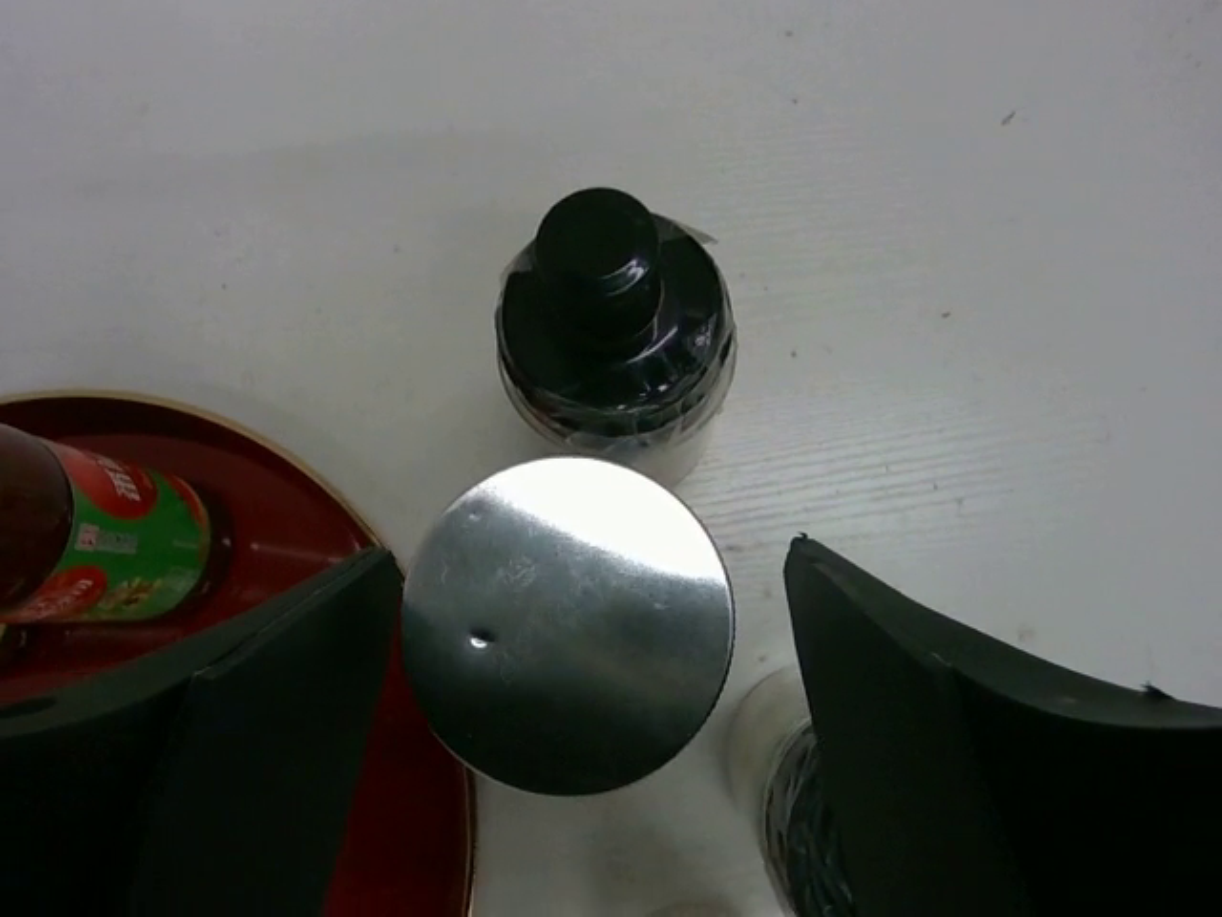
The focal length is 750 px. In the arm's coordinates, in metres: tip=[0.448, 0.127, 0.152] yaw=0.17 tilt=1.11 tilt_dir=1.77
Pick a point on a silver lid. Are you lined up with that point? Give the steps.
Silver lid: at (569, 606)
Going straight down, the gripper lands at: (589, 562)
Error right in the picture ≈ -0.001 m
Error up in the picture ≈ -0.010 m
Picture right, in the arm's axes = (cos(yaw), sin(yaw)) = (cos(0.17), sin(0.17)) = (0.986, 0.169)
Picture up, in the arm's axes = (-sin(yaw), cos(yaw)) = (-0.169, 0.986)
Move = error right · picture right + error up · picture up = -0.001 · (0.986, 0.169) + (-0.010) · (-0.169, 0.986) = (0.001, -0.010) m
New position = tip + move = (0.448, 0.127) + (0.001, -0.010) = (0.449, 0.117) m
Distance to move = √(0.001² + (-0.010)²) = 0.010 m
Lined up (within 0.02 m)? 0.010 < 0.02, so yes
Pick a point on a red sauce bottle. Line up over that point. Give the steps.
Red sauce bottle: at (107, 539)
Going straight down, the gripper lands at: (589, 562)
Error right in the picture ≈ -0.142 m
Error up in the picture ≈ 0.014 m
Picture right, in the arm's axes = (cos(yaw), sin(yaw)) = (cos(0.17), sin(0.17)) = (0.986, 0.169)
Picture up, in the arm's axes = (-sin(yaw), cos(yaw)) = (-0.169, 0.986)
Move = error right · picture right + error up · picture up = -0.142 · (0.986, 0.169) + 0.014 · (-0.169, 0.986) = (-0.142, -0.010) m
New position = tip + move = (0.448, 0.127) + (-0.142, -0.010) = (0.306, 0.117) m
Distance to move = √((-0.142)² + (-0.010)²) = 0.142 m
Already lined up (within 0.02 m)? 0.142 ≥ 0.02, so no
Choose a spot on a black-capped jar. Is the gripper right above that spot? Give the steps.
Black-capped jar: at (617, 348)
Going straight down, the gripper lands at: (589, 562)
Error right in the picture ≈ 0.006 m
Error up in the picture ≈ 0.049 m
Picture right, in the arm's axes = (cos(yaw), sin(yaw)) = (cos(0.17), sin(0.17)) = (0.986, 0.169)
Picture up, in the arm's axes = (-sin(yaw), cos(yaw)) = (-0.169, 0.986)
Move = error right · picture right + error up · picture up = 0.006 · (0.986, 0.169) + 0.049 · (-0.169, 0.986) = (-0.002, 0.049) m
New position = tip + move = (0.448, 0.127) + (-0.002, 0.049) = (0.446, 0.176) m
Distance to move = √((-0.002)² + 0.049²) = 0.049 m
Lined up (within 0.02 m)? 0.049 ≥ 0.02, so no
